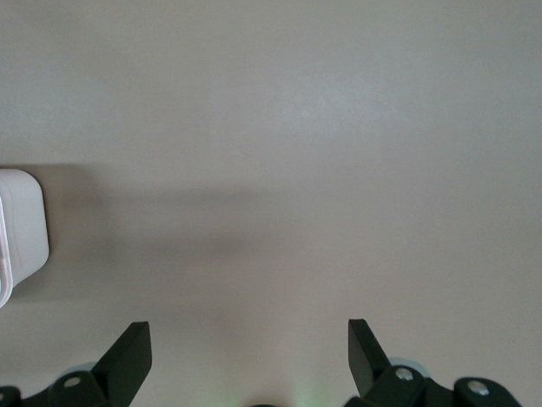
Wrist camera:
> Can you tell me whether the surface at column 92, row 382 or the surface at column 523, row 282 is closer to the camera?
The surface at column 92, row 382.
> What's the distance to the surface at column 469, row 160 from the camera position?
Approximately 60.1 centimetres.
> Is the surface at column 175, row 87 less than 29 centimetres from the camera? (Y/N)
N.
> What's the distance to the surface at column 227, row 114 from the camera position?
Approximately 59.2 centimetres.
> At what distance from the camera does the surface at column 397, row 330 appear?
Approximately 66.6 centimetres.
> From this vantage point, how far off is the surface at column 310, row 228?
Approximately 62.9 centimetres.
